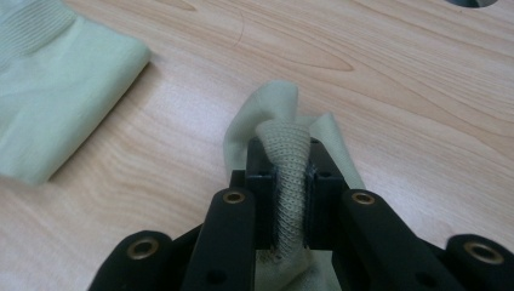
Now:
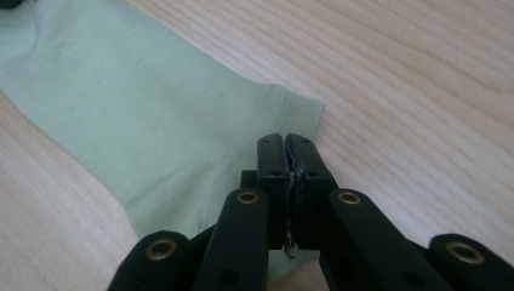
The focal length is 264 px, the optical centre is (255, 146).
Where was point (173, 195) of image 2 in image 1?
out of view
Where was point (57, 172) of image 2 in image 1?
out of view
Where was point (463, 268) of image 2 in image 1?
on the gripper
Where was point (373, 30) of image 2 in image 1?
out of view
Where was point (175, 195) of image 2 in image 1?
out of view
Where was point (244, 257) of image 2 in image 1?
on the gripper
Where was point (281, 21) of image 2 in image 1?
out of view
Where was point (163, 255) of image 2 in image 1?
on the gripper
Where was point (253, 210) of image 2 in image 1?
on the gripper
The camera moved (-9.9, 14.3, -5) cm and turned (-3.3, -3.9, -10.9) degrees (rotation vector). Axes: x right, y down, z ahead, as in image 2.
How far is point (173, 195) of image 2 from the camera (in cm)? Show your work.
Same point in image 1: out of view, so can't triangulate
Estimated depth ≈ 9.2 cm
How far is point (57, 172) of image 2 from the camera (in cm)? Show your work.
Same point in image 1: out of view, so can't triangulate
Estimated depth ≈ 11.3 cm
